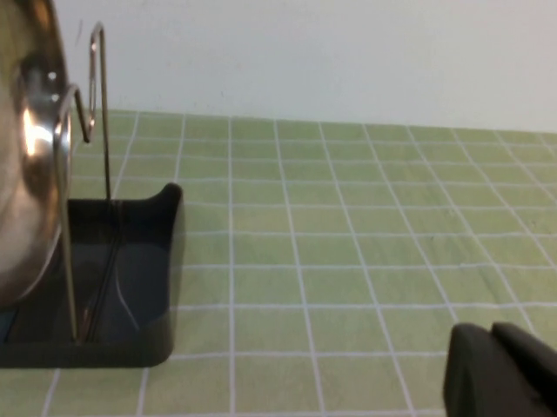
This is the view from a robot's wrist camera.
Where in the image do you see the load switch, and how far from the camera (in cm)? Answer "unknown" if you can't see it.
unknown
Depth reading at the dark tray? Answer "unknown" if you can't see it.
43.4 cm
